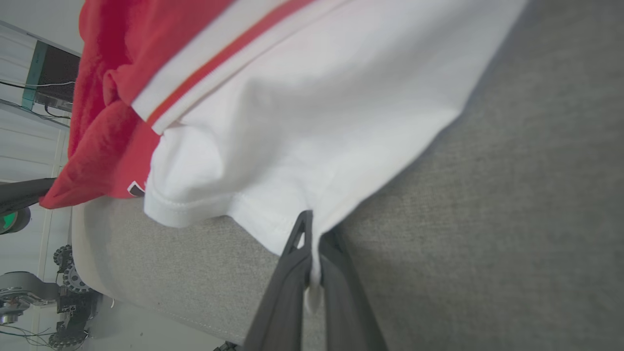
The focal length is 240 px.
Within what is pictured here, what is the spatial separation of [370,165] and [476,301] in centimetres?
4.7

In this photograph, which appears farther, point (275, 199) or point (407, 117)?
point (275, 199)

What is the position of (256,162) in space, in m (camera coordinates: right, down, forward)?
(-0.021, -0.005, 0.092)

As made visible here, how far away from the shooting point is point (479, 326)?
64 millimetres

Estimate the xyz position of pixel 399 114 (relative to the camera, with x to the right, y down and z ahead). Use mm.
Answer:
(26, -18, 70)

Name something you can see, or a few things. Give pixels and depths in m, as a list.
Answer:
- white sleeve [312, 122]: 0.080 m

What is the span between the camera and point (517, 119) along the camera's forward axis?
6.0cm

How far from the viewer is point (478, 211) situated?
65 mm

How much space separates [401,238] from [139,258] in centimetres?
21.6

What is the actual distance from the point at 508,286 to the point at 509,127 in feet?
0.14

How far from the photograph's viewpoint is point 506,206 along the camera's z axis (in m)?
0.06

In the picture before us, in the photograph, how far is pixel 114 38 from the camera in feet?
0.46

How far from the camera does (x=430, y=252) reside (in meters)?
0.07

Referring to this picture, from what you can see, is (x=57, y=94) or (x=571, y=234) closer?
(x=571, y=234)

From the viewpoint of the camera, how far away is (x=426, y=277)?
0.237 feet

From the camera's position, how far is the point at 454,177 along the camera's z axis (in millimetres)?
67

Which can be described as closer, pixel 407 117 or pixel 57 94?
pixel 407 117

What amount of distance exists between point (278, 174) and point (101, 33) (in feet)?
0.47
